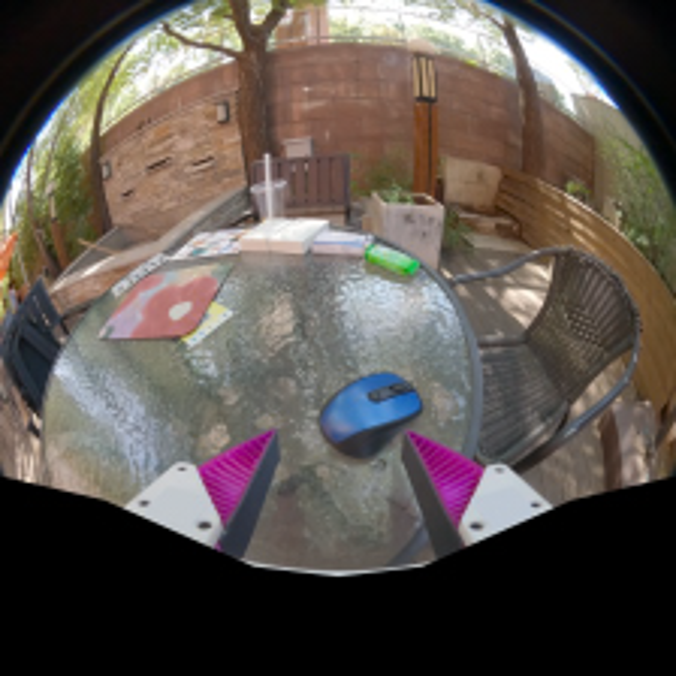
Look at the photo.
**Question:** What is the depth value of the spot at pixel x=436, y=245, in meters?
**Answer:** 1.672 meters

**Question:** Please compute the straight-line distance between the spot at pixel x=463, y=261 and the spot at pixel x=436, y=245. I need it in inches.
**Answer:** 18.8 inches

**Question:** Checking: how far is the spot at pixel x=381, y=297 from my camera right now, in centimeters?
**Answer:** 36.4 centimeters

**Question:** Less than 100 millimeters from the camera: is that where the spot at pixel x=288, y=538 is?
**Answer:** nope

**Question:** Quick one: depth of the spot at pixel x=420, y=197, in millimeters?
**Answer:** 1731 millimeters

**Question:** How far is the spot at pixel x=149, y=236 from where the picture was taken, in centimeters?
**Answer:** 298.0 centimeters

